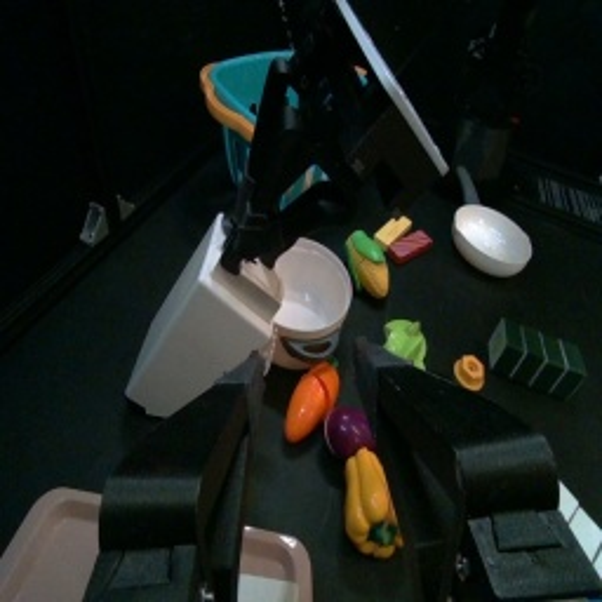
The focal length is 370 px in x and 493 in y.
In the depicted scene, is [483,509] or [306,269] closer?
[483,509]

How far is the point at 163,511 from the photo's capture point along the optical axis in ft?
0.223

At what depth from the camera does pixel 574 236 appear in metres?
0.587

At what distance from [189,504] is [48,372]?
0.337 metres

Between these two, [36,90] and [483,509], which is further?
[36,90]

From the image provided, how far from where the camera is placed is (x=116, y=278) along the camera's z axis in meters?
0.408

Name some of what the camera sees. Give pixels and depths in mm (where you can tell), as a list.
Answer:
- block [201, 330]
- white cup [306, 295]: 404 mm

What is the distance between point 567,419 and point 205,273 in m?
0.382

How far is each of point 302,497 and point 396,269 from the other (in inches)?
10.46

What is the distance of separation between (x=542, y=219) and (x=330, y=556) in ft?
1.811

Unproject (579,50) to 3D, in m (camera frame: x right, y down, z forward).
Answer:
(0.474, -0.325, 0.624)

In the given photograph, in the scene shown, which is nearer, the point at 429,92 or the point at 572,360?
the point at 572,360

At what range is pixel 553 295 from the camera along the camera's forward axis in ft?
1.620

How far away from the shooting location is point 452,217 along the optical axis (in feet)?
1.864

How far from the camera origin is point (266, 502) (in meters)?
0.293

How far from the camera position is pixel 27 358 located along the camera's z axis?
1.107 ft

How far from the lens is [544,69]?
0.655m

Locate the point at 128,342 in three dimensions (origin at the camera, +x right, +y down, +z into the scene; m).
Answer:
(-0.172, 0.028, 0.362)
